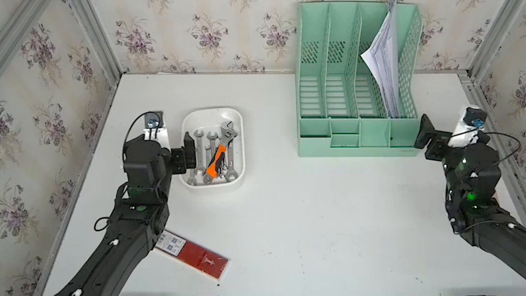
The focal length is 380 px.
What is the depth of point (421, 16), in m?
1.121
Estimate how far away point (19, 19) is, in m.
0.791
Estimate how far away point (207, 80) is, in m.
1.232
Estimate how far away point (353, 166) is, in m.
1.021
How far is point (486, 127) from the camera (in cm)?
112.7
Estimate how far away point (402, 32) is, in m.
1.095
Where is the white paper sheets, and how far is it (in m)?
(380, 53), 0.909 m
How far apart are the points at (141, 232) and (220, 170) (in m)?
0.428
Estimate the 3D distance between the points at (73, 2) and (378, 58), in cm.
82.1
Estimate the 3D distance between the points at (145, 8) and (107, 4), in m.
0.104
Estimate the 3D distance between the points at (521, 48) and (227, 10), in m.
0.842
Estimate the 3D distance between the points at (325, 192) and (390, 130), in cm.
24.0
